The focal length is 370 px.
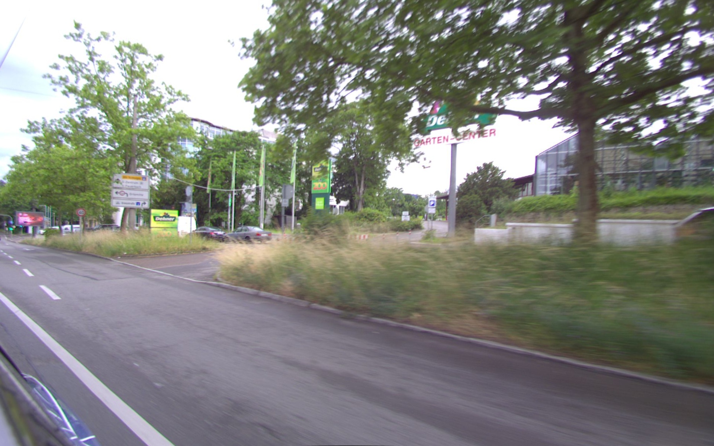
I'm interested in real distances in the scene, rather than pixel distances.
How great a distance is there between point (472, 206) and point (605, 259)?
2343 centimetres

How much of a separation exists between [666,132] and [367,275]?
8.68 meters

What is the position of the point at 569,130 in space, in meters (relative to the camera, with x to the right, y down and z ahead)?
(7.63, -3.09, 12.98)

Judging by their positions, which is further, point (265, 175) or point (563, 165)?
point (265, 175)

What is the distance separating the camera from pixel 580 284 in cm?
599

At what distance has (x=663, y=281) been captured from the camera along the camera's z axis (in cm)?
511

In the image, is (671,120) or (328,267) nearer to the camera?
(328,267)

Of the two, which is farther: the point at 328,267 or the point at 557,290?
the point at 328,267

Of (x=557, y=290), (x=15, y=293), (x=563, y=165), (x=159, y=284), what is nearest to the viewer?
(x=557, y=290)

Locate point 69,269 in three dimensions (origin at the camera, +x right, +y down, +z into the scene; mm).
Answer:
(-11271, 1850, 14814)

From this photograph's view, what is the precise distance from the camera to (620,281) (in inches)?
207

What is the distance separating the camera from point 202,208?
44719 mm

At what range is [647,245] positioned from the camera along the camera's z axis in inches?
268

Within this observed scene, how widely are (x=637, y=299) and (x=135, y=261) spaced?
65.5 feet

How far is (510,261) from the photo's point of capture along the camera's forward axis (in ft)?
23.9

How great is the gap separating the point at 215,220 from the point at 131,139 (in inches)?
955

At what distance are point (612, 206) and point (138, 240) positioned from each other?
86.0 ft

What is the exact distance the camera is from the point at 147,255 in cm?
1984

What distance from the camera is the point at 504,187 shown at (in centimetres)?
3267

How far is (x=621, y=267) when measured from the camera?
5.15 metres

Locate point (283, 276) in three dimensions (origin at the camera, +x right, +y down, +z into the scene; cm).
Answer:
(-153, 121, 836)

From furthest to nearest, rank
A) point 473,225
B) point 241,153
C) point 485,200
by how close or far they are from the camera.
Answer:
point 241,153 → point 485,200 → point 473,225

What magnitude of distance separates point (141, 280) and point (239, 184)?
33676mm
